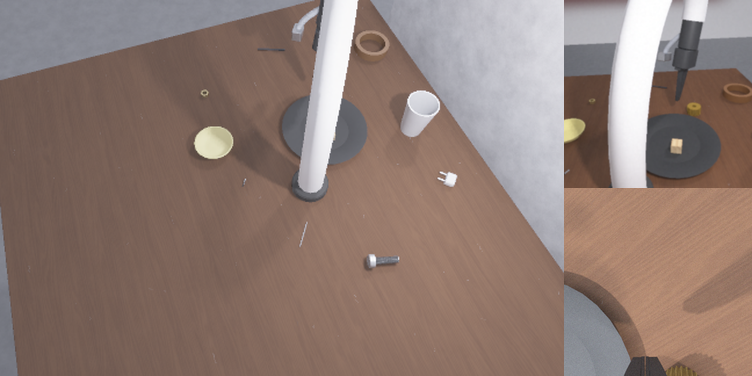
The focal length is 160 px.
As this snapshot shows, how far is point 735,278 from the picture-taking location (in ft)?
0.473

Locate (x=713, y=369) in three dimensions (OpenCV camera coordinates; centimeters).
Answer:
(5.0, 8.0, 14.8)

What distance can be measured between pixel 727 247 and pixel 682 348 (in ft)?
0.337

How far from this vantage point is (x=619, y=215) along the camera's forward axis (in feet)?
0.523

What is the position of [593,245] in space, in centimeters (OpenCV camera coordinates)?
(-7.0, -4.0, 16.4)

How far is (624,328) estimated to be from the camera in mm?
160

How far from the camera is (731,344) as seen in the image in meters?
0.145

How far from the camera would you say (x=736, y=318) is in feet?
0.474

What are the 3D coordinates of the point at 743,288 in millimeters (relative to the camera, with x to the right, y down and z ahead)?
(74, 6, 143)

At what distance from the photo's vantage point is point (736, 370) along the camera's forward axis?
0.475ft

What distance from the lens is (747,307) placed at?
0.143 meters

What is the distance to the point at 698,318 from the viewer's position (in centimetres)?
14.9

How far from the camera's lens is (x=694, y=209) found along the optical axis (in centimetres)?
14.8
